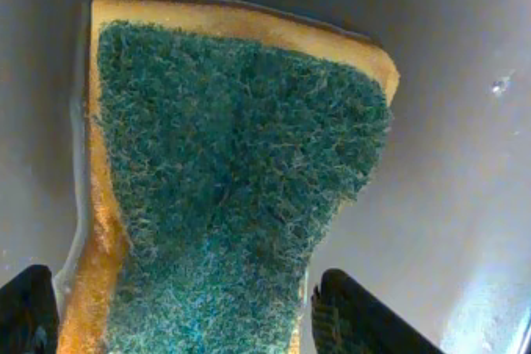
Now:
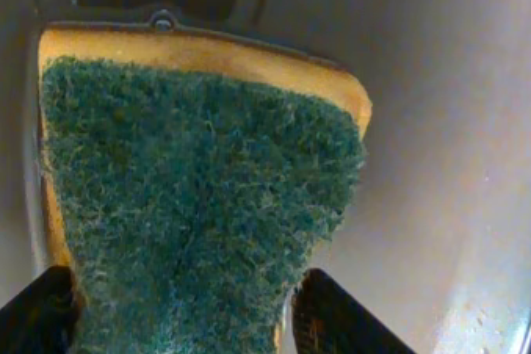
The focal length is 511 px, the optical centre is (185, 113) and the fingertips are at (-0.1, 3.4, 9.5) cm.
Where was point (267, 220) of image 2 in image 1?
[297, 178]
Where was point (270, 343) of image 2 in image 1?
[295, 293]
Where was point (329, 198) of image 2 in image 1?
[356, 159]
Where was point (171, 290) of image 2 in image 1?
[204, 243]
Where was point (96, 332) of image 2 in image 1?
[137, 275]
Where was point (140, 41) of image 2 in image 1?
[184, 9]
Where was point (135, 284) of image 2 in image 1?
[174, 233]
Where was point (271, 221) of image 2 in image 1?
[301, 180]
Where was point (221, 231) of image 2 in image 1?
[253, 188]
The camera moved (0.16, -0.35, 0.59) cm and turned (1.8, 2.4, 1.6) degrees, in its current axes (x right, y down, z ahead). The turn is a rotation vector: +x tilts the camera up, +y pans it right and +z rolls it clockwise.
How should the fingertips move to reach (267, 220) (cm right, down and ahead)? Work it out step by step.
Match in image 1: (297, 178)
Lens distortion: small
Corrected for the turn = (297, 178) rotated by (-1.8, -2.4, -1.6) degrees = (277, 191)
Parallax in y = 191 - 220 = -29 px
Pixels from centre = 191 - 113 = 78 px
Depth = (focal length · move down - pixels from centre · move ahead) / parallax = (511 · (-0.35) - 78 · 0.59) / (-29) = (-178.85 - 46.02) / (-29) = -224.87 / (-29) = 7.8 cm
Right of the camera = (x - centre x) · depth / focal length = (267 - 185) · 7.8 / 511 = 1.3 cm
Down from the camera = (y - centre y) · depth / focal length = (220 - 113) · 7.8 / 511 = 1.6 cm
Offset = (right, down, depth) - fingertips = (1.3, 1.6, 7.8) - (-0.1, 3.4, 9.5) = (1.4, -1.8, -1.7) cm
Is that point where the fingertips would close? no
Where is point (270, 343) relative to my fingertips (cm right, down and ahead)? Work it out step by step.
Match in image 1: (295, 293)
Lens distortion: small
Corrected for the turn = (295, 293) rotated by (-1.8, -2.4, -1.6) degrees = (279, 307)
Parallax in y = 307 - 343 = -36 px
Pixels from centre = 307 - 113 = 194 px
Depth = (focal length · move down - pixels from centre · move ahead) / parallax = (511 · (-0.35) - 194 · 0.59) / (-36) = (-178.85 - 114.46) / (-36) = -293.31 / (-36) = 8.1 cm
Right of the camera = (x - centre x) · depth / focal length = (270 - 185) · 8.1 / 511 = 1.3 cm
Down from the camera = (y - centre y) · depth / focal length = (343 - 113) · 8.1 / 511 = 3.6 cm
Offset = (right, down, depth) - fingertips = (1.3, 3.6, 8.1) - (-0.1, 3.4, 9.5) = (1.4, 0.2, -1.4) cm
Is that point where the fingertips would close? yes
